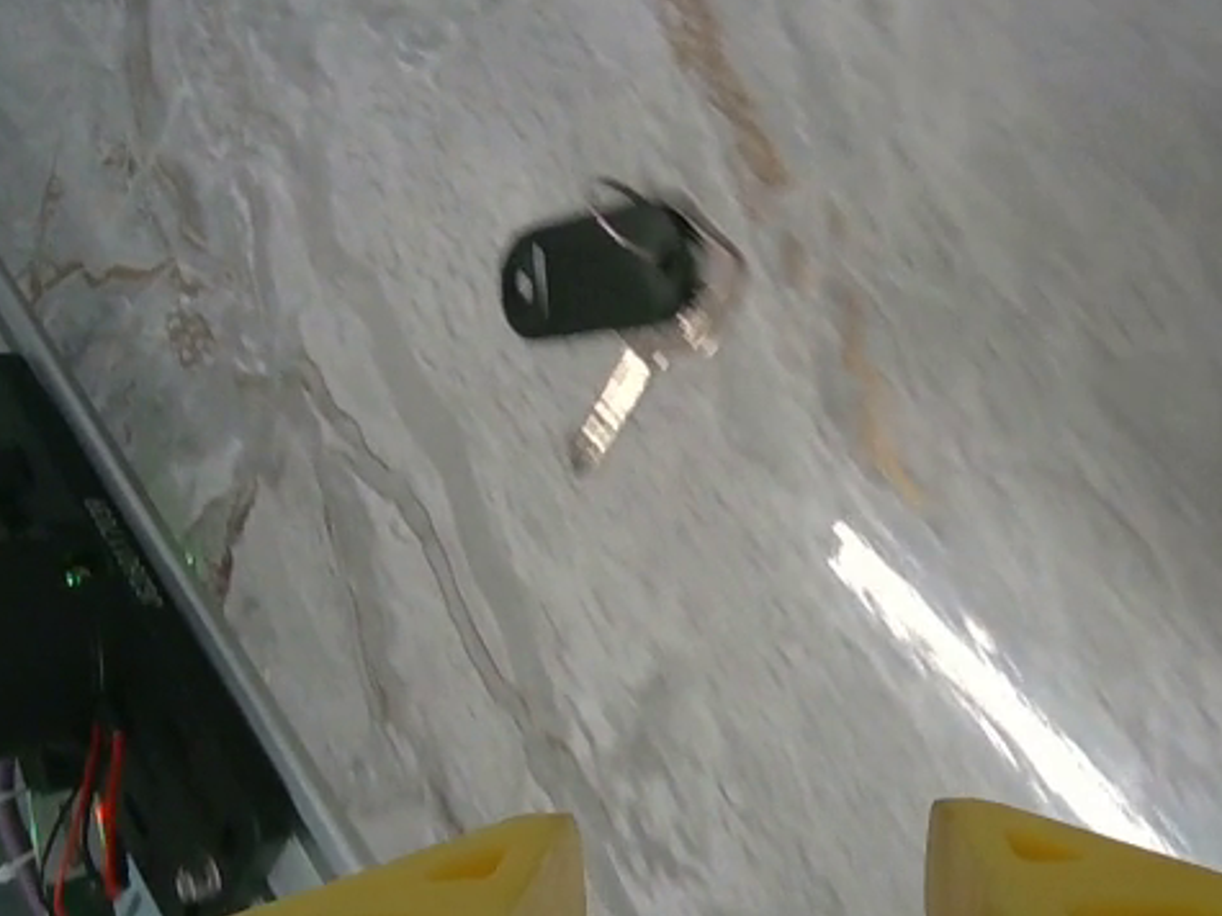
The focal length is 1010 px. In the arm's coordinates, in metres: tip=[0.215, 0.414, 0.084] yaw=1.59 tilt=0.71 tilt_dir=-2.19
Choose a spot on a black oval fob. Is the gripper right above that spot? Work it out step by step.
Black oval fob: pixel (580, 279)
Where the gripper would land: (1009, 694)
Error right in the image ~ -0.078 m
Error up in the image ~ 0.069 m
Image right, in the arm's axes = (cos(yaw), sin(yaw)) = (cos(1.59), sin(1.59)) = (-0.019, 1.000)
Image up, in the arm's axes = (-sin(yaw), cos(yaw)) = (-1.000, -0.019)
Move = error right * image right + error up * image up = -0.078 * (-0.019, 1.000) + 0.069 * (-1.000, -0.019) = (-0.068, -0.079) m
Goal = tip + move = (0.215, 0.414) + (-0.068, -0.079) = (0.147, 0.335) m
Distance to move = sqrt((-0.068)**2 + (-0.079)**2) = 0.104 m
Lined up (within 0.02 m)? 0.104 >= 0.02, so no
